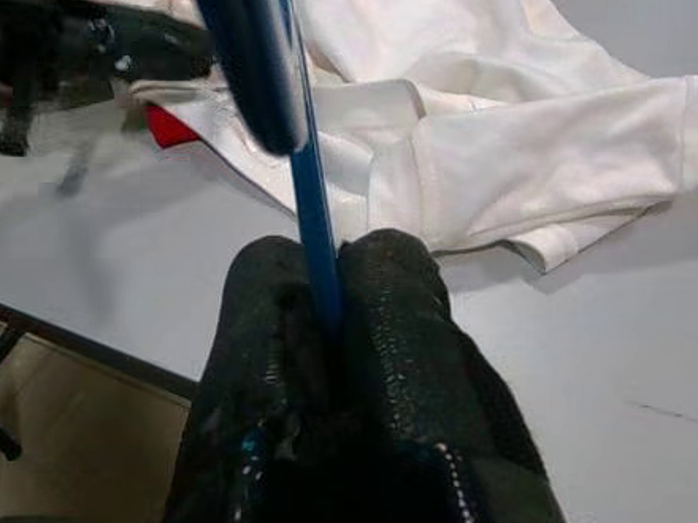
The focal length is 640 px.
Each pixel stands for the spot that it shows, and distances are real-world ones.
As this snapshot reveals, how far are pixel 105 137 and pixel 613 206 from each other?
0.258 meters

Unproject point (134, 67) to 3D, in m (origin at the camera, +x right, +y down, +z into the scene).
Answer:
(-0.097, -0.088, 0.275)

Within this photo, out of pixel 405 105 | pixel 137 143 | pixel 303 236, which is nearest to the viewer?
pixel 303 236

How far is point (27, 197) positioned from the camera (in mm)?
314

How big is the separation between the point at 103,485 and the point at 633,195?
844 mm

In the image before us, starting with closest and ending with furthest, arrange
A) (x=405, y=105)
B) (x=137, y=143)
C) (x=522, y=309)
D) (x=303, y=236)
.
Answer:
(x=303, y=236) → (x=522, y=309) → (x=405, y=105) → (x=137, y=143)

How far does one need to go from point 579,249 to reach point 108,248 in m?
0.195

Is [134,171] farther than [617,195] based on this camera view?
Yes

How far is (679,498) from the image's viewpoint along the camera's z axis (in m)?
0.169

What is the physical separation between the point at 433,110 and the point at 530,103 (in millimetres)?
44

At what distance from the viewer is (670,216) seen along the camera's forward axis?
229mm

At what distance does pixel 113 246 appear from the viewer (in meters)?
0.281

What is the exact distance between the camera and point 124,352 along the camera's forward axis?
0.241 metres

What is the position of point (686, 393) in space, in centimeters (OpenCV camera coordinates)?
(9.3, 3.7, 18.8)

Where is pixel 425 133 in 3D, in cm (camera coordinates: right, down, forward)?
(2.7, -4.6, 23.1)

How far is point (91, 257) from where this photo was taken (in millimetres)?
278

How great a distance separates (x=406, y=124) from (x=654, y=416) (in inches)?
5.34

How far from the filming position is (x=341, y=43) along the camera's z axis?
0.938 ft

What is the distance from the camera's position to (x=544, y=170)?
24.0 cm

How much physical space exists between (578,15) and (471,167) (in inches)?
5.89

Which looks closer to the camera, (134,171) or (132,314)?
(132,314)

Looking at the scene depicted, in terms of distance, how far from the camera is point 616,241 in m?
0.223

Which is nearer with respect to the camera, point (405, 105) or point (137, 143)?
point (405, 105)
